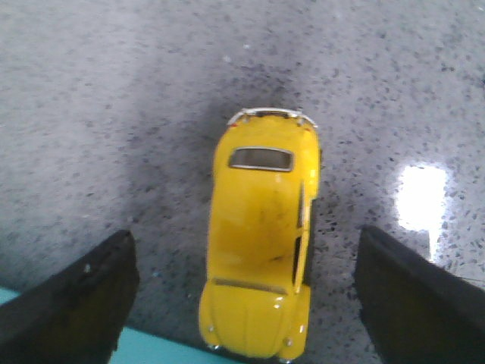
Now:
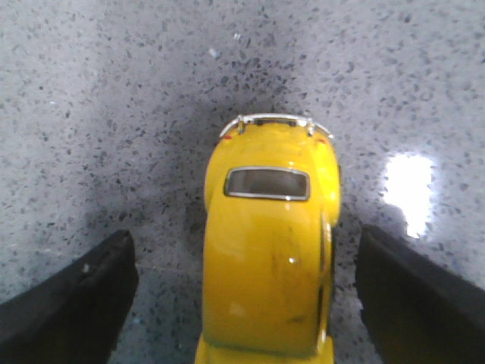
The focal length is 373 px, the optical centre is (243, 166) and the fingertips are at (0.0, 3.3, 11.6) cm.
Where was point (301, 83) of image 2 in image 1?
[296, 85]
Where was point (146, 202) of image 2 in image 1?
[168, 177]
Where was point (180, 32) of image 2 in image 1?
[202, 43]
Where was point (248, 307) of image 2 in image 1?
[242, 251]
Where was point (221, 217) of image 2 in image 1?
[224, 183]
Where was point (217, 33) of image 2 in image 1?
[231, 44]
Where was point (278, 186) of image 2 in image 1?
[269, 161]
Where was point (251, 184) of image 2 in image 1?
[249, 159]
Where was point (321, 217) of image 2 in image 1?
[301, 185]
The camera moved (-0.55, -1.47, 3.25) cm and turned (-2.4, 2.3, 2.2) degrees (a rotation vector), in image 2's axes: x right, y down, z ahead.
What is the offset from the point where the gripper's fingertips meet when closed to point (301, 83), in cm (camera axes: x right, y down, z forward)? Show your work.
In image 1: (296, 85)
Lens distortion: small
With the camera's turn undone = (296, 85) rotated by (2.4, -2.3, -2.2) degrees = (278, 67)
Disparity in x = 278 − 301 = -23 px
Pixels from centre = 278 − 243 = 35 px
Depth = (focal length × move right − pixels from centre × move ahead) / disparity = (373 × (-0.55) − 35 × 3.25) / (-23) = (-205.15 − 113.75) / (-23) = -318.9 / (-23) = 13.9 cm
Right of the camera = (x − centre x) × depth / focal length = (301 − 243) × 13.9 / 373 = 2.2 cm
Down from the camera = (y − centre y) × depth / focal length = (83 − 166) × 13.9 / 373 = -3.1 cm
Offset = (right, down, depth) − fingertips = (2.2, -3.1, 13.9) − (0.0, 3.3, 11.6) = (2.2, -6.4, 2.3) cm
Would the fingertips close on that exact spot? no
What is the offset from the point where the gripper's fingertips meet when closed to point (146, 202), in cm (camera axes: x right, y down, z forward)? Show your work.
In image 1: (168, 177)
Lens distortion: small
With the camera's turn undone = (168, 177) rotated by (2.4, -2.3, -2.2) degrees = (153, 165)
Disparity in y = 165 − 202 = -37 px
Pixels from centre = 165 − 166 = -1 px
Depth = (focal length × move down − pixels from centre × move ahead) / disparity = (373 × (-1.47) − (-1) × 3.25) / (-37) = (-548.31 − (-3.25)) / (-37) = -545.06 / (-37) = 14.7 cm
Right of the camera = (x − centre x) × depth / focal length = (146 − 243) × 14.7 / 373 = -3.8 cm
Down from the camera = (y − centre y) × depth / focal length = (202 − 166) × 14.7 / 373 = 1.4 cm
Offset = (right, down, depth) − fingertips = (-3.8, 1.4, 14.7) − (0.0, 3.3, 11.6) = (-3.8, -1.9, 3.1) cm
Would the fingertips close on that exact spot? no
